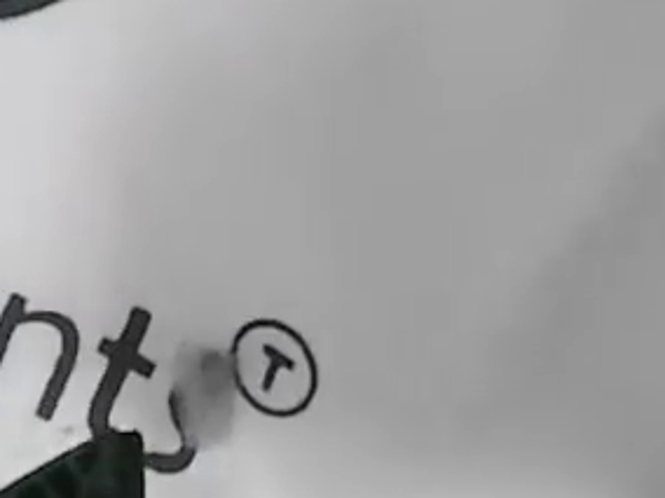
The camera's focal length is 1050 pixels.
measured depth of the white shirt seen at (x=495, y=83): 14.3cm
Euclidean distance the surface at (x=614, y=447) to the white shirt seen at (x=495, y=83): 5.1cm
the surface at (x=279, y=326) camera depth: 15.4cm
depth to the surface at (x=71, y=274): 15.9cm
